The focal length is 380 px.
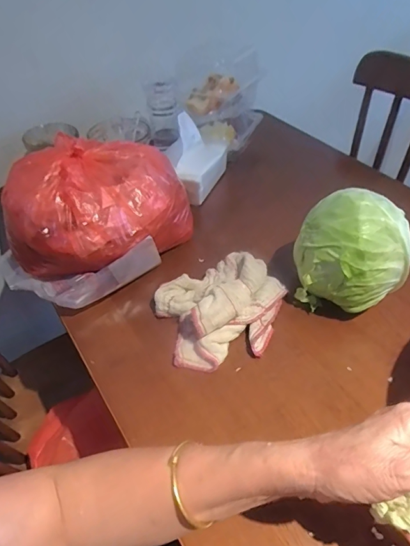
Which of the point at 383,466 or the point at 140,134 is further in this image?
the point at 140,134

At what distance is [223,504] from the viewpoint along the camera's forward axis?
0.862 ft

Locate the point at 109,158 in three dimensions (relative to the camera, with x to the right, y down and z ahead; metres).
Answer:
(-0.119, -0.140, 0.505)

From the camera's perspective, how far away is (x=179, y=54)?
2.225 feet

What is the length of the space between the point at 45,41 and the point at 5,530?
0.482m

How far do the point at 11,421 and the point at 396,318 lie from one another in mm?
707

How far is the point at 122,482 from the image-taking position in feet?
0.925

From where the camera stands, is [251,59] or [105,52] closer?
[105,52]

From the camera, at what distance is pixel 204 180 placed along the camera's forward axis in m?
0.638

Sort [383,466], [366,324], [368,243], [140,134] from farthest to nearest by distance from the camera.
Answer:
[140,134], [366,324], [368,243], [383,466]

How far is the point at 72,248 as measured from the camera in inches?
18.79

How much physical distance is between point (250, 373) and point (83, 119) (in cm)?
55.9

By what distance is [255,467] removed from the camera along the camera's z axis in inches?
9.70

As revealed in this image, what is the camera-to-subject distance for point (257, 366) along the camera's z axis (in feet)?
1.377

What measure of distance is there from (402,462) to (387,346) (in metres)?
0.242

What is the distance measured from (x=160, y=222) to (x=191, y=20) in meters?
0.336

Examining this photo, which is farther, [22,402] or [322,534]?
[22,402]

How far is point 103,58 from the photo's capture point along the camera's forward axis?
22.93 inches

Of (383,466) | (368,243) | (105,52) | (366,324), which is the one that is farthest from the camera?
(105,52)

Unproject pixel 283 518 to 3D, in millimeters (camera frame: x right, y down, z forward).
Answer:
(67, 210, 305)

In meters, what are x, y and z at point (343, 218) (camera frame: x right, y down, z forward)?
(0.150, -0.058, 0.418)

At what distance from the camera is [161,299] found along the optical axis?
1.563 feet

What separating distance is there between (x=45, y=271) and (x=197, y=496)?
37.5 centimetres
